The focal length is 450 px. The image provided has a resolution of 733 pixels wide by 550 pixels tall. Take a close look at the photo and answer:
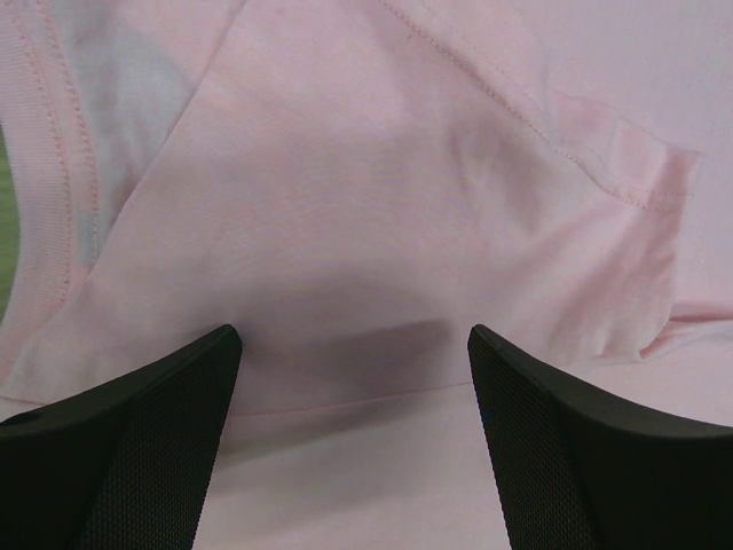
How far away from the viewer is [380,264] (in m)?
0.157

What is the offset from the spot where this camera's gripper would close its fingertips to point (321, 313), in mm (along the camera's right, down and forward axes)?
(-10, -7, 7)

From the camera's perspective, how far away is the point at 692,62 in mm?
168

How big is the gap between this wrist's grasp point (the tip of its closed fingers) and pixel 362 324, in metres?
0.012

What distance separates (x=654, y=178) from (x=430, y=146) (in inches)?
3.64

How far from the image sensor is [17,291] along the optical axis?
0.137 m

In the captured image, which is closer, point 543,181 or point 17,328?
point 17,328

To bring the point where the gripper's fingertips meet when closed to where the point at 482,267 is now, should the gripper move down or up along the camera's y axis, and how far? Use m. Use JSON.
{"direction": "up", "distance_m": 0.024}

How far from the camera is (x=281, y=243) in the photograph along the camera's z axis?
149mm

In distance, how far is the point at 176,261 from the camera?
14.3cm

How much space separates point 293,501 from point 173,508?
7.5 centimetres

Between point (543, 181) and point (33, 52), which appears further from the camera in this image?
point (543, 181)

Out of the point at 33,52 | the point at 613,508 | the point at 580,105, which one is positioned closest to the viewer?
the point at 613,508

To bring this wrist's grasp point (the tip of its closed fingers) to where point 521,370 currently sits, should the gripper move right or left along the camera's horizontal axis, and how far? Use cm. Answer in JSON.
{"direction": "right", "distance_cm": 4.1}

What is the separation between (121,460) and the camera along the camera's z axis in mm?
82

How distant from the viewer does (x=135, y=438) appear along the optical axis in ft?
0.282

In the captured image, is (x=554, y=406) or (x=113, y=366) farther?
(x=113, y=366)

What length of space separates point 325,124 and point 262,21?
0.036 meters

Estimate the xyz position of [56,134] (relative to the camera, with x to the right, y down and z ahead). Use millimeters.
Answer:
(-93, -43, 132)

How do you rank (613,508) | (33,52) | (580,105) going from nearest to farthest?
(613,508) → (33,52) → (580,105)

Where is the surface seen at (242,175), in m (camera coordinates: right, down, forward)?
(-0.041, -0.034, 0.144)

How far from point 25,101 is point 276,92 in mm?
72

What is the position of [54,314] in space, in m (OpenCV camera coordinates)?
(-0.099, 0.011, 0.139)

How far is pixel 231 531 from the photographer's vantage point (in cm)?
16.6

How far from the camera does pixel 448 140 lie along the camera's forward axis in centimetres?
15.6

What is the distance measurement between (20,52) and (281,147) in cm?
7.7

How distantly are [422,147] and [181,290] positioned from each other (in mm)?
94
